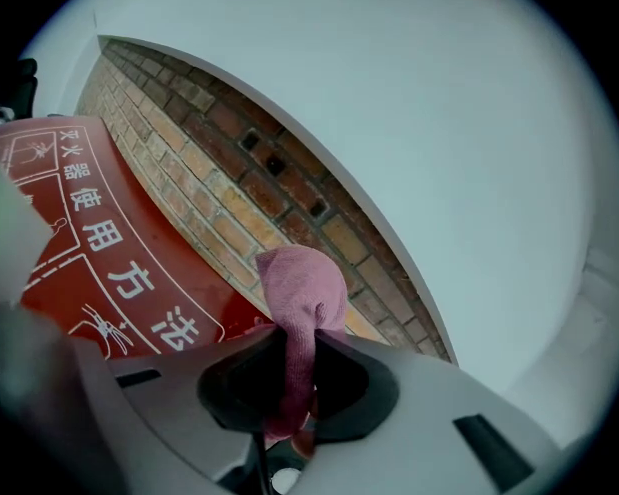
Q: How far is pixel 247,175 from where the picture was taken?
A: 27.6 cm
Q: the depth at pixel 301,144?
A: 25.1 cm
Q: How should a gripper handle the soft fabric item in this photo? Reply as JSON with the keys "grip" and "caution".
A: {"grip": "pinch a gathered fold firmly between the jaws", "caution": "keep loose ends from snagging on nearby edges"}
Q: the depth at the cloth at 303,292?
A: 9.7 cm
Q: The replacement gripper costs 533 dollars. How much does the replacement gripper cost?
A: The replacement gripper costs 533 dollars.
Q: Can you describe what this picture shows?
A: A wrist or hand-held camera looks past a gripper holding a soft pink item, with a red surface bearing white Chinese writing on the left and brickwork beside a pale wall behind.
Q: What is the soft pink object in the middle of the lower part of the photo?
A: A pink cloth
